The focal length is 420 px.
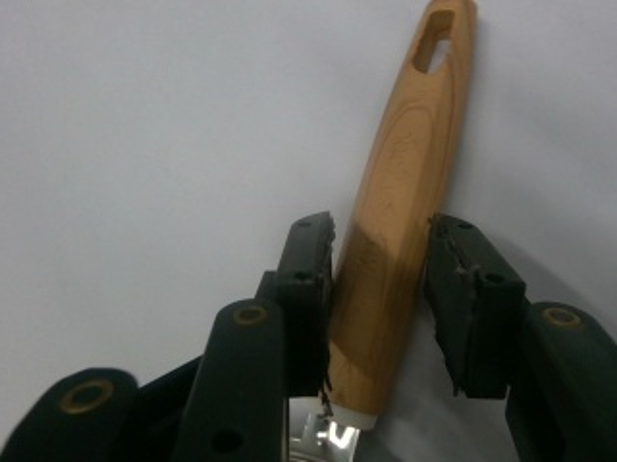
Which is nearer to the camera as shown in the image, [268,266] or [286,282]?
[286,282]

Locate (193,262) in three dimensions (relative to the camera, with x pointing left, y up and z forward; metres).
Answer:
(0.037, -0.010, 0.141)

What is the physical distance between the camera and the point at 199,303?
0.137 m

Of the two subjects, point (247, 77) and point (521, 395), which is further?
point (247, 77)

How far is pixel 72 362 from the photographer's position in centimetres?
14.6

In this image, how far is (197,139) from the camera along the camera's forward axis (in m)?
0.151

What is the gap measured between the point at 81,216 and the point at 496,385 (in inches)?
5.82

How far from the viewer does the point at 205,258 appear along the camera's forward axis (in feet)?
0.458

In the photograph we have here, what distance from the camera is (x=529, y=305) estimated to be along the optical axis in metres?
0.069

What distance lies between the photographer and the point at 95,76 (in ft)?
0.565

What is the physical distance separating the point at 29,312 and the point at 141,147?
71mm

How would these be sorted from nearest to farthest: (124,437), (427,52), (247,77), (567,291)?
(124,437), (567,291), (427,52), (247,77)

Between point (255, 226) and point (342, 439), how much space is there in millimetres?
70

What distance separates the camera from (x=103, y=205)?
157mm

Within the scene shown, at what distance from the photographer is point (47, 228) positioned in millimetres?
162

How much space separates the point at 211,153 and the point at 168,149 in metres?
0.017

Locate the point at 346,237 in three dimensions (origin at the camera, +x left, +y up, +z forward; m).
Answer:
(-0.009, -0.002, 0.099)

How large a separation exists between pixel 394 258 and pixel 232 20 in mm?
117

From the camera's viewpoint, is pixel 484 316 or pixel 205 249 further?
pixel 205 249

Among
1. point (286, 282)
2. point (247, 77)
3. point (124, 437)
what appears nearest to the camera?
point (124, 437)

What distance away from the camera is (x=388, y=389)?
11.1 centimetres

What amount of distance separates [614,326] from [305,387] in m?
0.082

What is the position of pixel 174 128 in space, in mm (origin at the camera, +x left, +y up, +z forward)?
(48, 37, 155)
